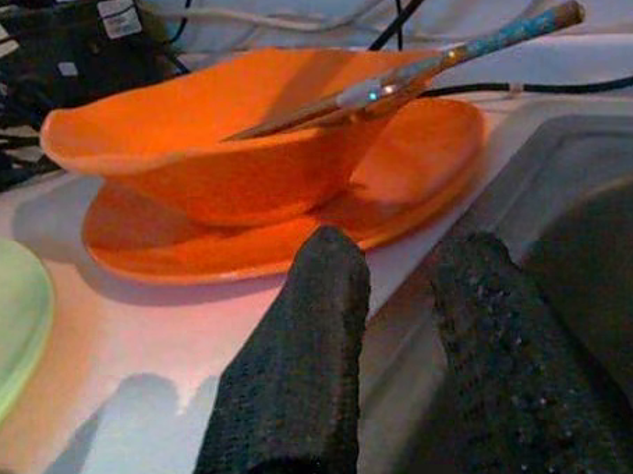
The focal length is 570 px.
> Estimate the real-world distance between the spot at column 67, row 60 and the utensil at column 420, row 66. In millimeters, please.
Straight line: 414 mm.
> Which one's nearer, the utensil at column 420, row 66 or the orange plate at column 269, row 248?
Looks like the utensil.
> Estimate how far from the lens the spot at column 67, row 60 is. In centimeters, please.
It's roughly 51.9 cm from the lens.
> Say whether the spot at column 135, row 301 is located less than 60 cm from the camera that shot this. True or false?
True
